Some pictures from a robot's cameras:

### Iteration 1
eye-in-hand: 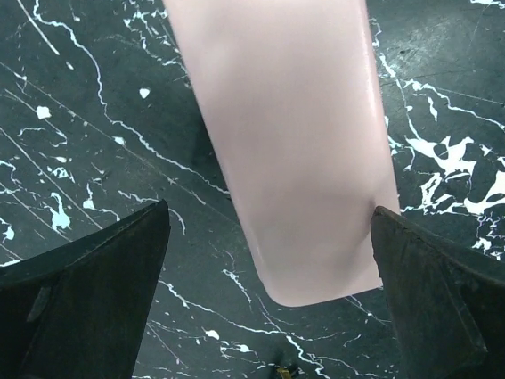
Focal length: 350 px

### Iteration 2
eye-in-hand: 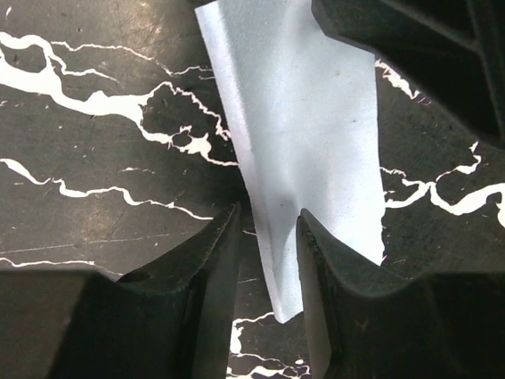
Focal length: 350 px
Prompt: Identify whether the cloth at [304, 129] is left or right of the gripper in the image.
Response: Pretty sure it's right.

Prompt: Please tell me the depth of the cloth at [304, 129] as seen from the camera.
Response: Around 14.3 cm.

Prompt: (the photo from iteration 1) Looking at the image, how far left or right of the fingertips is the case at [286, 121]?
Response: 0.8 cm to the right or so.

